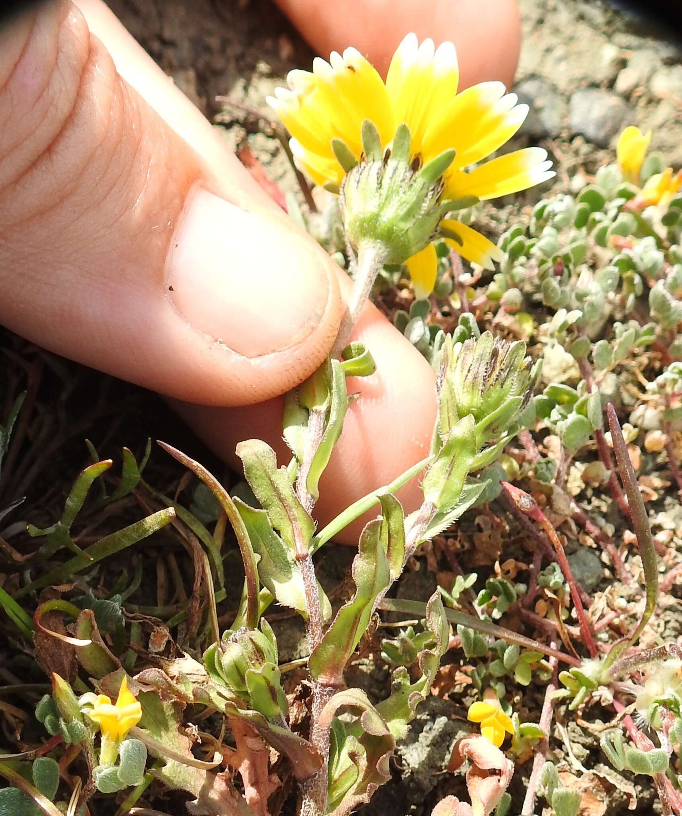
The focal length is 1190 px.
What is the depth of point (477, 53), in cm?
14.6
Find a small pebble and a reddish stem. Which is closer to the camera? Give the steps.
Small pebble: at (598, 114), depth ≈ 15.7 cm
Reddish stem: at (560, 556), depth ≈ 11.8 cm
Compare the depths: 11.8 < 15.7
Closer: reddish stem
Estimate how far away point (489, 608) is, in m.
0.122
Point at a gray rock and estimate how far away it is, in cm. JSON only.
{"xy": [428, 745], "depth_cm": 11.3}
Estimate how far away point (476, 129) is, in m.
0.115
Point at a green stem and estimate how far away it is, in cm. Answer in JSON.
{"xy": [476, 626], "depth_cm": 11.3}
